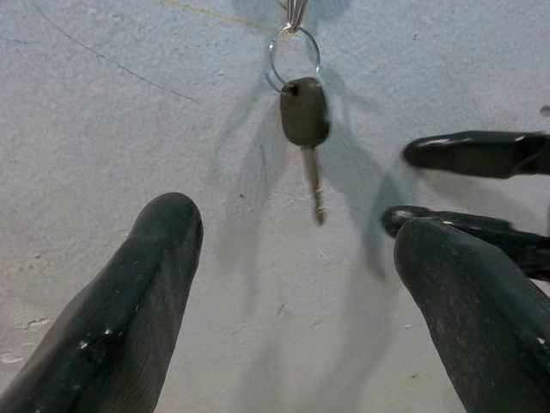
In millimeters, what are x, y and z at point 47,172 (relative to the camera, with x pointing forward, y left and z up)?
(182, 121, 18)

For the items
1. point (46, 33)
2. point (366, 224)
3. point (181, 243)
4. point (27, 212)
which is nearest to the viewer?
point (181, 243)

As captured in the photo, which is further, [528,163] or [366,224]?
[366,224]

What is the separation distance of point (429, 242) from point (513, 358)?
3.4cm

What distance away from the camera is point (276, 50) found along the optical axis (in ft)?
0.589

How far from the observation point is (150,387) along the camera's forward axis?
0.068m

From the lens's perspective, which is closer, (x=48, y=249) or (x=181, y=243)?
(x=181, y=243)

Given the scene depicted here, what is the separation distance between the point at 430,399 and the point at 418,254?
29.0 cm

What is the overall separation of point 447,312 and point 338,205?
0.470ft

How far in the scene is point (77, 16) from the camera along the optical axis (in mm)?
159

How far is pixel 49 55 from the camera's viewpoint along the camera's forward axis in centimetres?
16.2

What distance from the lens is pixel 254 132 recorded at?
0.194 metres

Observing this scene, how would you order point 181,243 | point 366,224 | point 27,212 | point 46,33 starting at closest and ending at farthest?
point 181,243, point 46,33, point 27,212, point 366,224

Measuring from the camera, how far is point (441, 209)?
0.767 feet

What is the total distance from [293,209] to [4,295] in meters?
0.179

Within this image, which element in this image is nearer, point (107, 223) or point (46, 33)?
point (46, 33)

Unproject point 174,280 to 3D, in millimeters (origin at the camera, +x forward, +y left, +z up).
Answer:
(77, 23, -16)

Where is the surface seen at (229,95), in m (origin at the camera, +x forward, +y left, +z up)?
(0.183, 0.026, 0.059)

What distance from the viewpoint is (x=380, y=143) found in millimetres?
209

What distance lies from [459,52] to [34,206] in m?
0.252

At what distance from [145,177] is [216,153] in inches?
1.63

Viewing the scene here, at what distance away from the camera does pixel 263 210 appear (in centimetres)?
21.3

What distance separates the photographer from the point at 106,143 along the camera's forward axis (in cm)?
18.2
